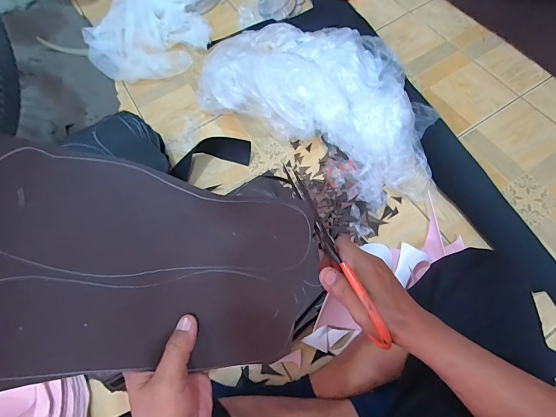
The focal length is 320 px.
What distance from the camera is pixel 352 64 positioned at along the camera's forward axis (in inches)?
29.20

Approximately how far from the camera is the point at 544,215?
61.0 cm

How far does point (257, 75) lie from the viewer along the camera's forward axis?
0.75 meters

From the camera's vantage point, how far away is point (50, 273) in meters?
0.27

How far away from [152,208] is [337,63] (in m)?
0.57

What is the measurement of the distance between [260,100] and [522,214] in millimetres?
608

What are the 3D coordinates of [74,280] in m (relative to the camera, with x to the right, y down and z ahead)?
(-0.165, 0.059, 0.281)

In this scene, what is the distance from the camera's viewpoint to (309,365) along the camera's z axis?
57.0cm

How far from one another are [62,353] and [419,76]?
88.2cm

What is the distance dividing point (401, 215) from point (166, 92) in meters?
0.69

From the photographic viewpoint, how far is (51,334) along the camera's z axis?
0.871 feet

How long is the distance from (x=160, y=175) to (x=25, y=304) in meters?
0.14

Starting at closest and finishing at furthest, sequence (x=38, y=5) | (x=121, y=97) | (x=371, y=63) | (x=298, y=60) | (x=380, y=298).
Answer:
(x=380, y=298) < (x=298, y=60) < (x=371, y=63) < (x=121, y=97) < (x=38, y=5)

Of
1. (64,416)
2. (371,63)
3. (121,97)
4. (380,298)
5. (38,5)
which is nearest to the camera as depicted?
(380,298)

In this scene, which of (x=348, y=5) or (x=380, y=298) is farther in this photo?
(x=348, y=5)

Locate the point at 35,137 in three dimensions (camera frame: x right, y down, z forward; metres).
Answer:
(-0.587, -0.174, 0.845)

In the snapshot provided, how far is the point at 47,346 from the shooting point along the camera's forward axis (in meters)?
0.26

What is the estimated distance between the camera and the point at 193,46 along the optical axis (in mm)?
940

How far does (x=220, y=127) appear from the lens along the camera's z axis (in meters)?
0.83

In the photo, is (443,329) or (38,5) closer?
(443,329)

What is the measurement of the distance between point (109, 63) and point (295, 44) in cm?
52.2

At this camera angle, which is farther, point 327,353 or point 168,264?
point 327,353

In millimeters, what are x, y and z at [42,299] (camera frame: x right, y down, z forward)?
(-179, 69, 264)
